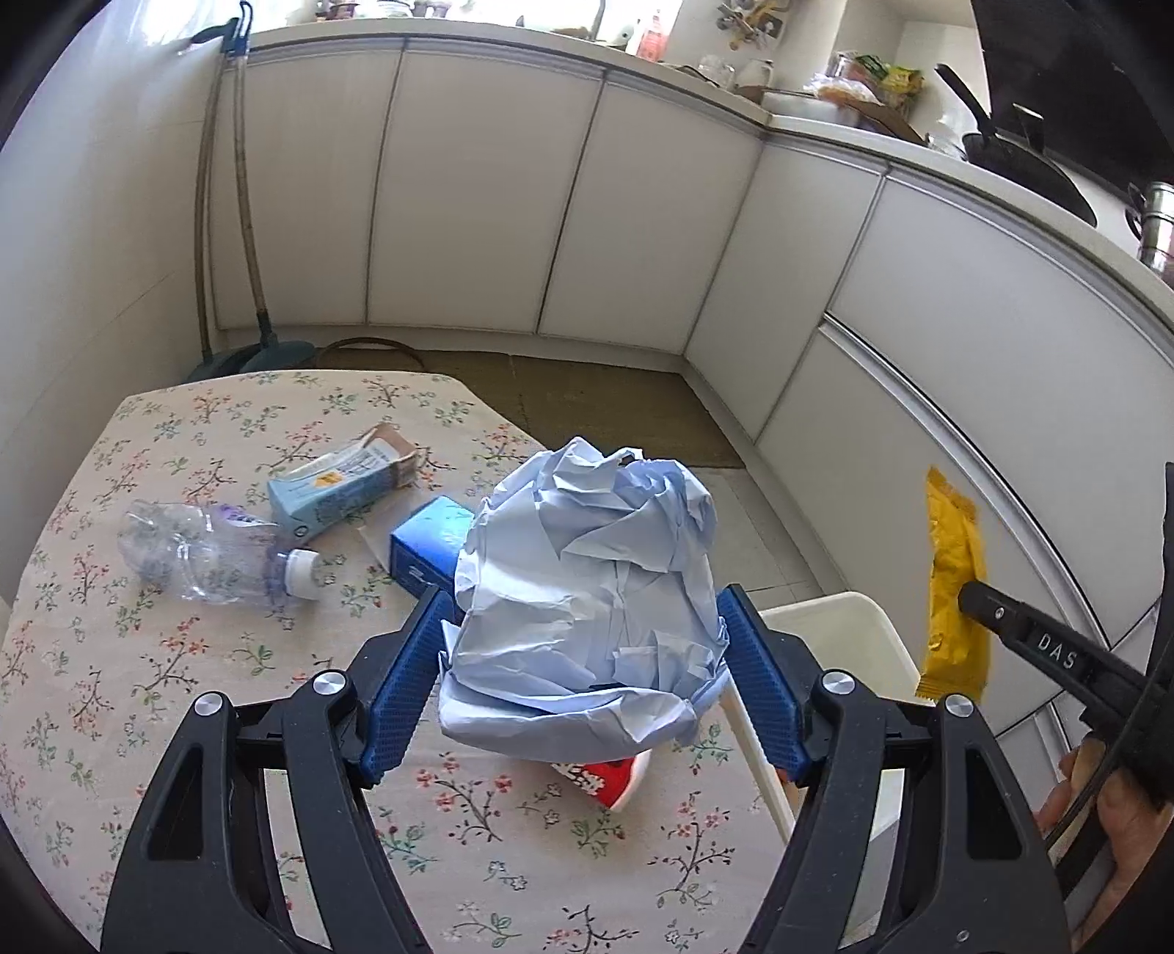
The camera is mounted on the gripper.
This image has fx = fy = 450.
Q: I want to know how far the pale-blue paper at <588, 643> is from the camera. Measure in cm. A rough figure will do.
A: Around 9 cm.
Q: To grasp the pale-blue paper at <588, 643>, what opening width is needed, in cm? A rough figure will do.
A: Approximately 7 cm.
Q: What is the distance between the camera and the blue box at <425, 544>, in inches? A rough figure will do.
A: Around 11 in.
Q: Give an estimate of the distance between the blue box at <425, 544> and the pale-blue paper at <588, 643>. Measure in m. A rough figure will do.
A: approx 0.21 m
